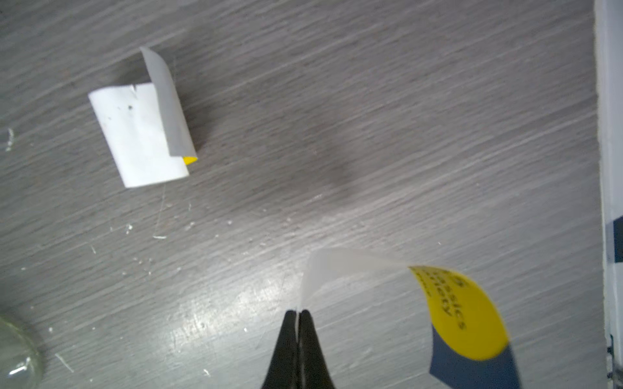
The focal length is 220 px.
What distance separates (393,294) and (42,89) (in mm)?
235

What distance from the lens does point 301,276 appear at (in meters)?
0.14

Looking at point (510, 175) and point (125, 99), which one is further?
point (510, 175)

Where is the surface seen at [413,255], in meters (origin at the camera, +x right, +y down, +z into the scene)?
(0.077, 0.037, 0.147)

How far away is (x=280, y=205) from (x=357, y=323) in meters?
0.10

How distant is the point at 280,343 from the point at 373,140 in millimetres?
108

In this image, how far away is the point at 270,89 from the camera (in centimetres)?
12.0

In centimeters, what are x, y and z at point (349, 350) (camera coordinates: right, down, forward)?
(3.6, 10.6, 16.0)

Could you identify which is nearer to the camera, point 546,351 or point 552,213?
point 552,213

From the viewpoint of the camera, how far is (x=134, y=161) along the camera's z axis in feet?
0.33

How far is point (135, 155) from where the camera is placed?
0.326ft

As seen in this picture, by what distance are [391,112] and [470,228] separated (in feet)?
0.30

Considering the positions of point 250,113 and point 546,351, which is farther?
point 546,351

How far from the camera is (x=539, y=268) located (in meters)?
0.16

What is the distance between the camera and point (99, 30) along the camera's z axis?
0.361 feet

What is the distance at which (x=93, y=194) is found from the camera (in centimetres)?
12.6

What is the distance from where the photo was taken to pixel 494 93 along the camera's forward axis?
0.425 feet
